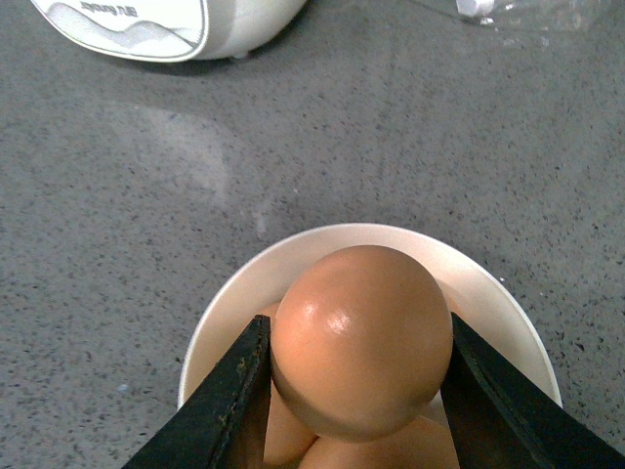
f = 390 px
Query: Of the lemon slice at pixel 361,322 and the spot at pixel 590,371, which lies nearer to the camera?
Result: I can't spot any lemon slice.
Query: The egg at pixel 360,323 and the spot at pixel 604,237: which of them is farther from the lens?
Result: Looks like the spot at pixel 604,237.
Query: Which is nearer to the camera, would you say: the spot at pixel 262,254 or the spot at pixel 604,182?
Result: The spot at pixel 262,254 is nearer.
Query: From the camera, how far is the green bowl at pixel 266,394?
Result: The camera can't see the green bowl from here.
